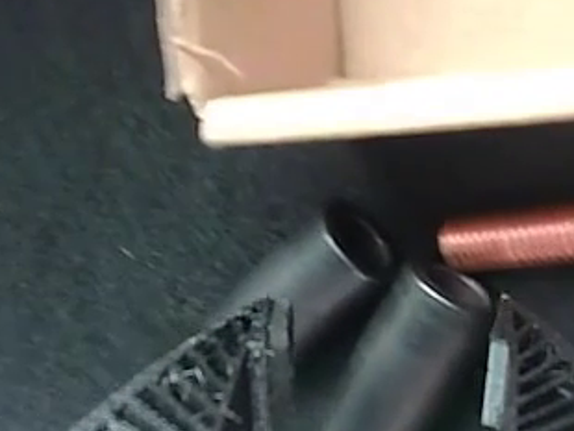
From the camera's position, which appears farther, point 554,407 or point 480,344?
point 480,344

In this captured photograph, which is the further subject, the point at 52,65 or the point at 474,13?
the point at 52,65

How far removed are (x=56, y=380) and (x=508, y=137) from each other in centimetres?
12.8

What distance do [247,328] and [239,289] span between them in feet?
0.15

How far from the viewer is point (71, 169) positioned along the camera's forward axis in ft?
0.64

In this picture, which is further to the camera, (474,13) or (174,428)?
(474,13)

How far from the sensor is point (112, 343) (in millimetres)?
196

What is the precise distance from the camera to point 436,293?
14.3 centimetres

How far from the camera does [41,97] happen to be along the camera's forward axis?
19.6 cm

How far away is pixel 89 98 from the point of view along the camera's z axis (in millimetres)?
188

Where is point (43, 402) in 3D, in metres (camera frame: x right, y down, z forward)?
(-0.061, 0.047, 0.214)

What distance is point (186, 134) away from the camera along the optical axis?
175mm

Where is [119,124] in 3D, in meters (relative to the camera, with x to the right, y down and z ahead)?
(-0.037, -0.020, 0.184)

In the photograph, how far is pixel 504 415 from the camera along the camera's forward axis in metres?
0.10

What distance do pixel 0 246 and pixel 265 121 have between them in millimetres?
128

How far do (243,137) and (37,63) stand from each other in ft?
0.34

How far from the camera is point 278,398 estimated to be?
12.7 centimetres
